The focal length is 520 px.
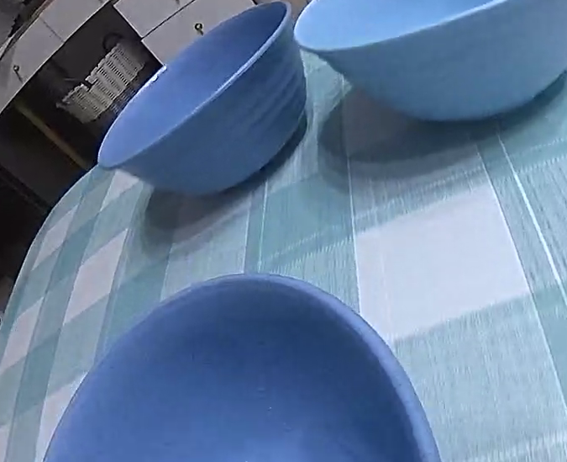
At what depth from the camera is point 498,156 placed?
250mm

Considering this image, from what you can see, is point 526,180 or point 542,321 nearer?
point 542,321

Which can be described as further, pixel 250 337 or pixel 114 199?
pixel 114 199

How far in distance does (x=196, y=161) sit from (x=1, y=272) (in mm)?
2338

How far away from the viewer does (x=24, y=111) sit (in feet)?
5.73

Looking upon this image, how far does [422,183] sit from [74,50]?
2.09 m

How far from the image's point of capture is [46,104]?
1841 millimetres

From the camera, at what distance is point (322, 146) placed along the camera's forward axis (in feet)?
1.15

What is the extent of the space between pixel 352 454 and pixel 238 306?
0.06 meters

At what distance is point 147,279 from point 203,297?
226 mm

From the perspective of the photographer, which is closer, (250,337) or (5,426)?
(250,337)

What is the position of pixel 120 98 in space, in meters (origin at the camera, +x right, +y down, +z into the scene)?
(-0.572, -0.472, 1.681)

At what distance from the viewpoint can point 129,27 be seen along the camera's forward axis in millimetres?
1651

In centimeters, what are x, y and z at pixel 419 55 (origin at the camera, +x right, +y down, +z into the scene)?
(5.3, -7.9, 21.2)

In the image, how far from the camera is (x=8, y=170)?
1.81 m

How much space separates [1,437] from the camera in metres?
0.42

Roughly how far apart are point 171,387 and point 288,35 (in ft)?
0.74

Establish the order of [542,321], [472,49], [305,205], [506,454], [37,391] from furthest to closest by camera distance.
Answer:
[37,391] > [305,205] > [472,49] > [542,321] > [506,454]

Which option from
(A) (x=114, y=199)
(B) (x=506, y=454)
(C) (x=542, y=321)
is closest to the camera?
(B) (x=506, y=454)

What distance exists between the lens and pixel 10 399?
44.9 centimetres

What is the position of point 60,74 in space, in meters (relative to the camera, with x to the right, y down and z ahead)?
(-0.965, -0.703, 1.978)

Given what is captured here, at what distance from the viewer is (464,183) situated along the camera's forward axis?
0.825 ft

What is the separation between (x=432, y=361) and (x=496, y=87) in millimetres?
135
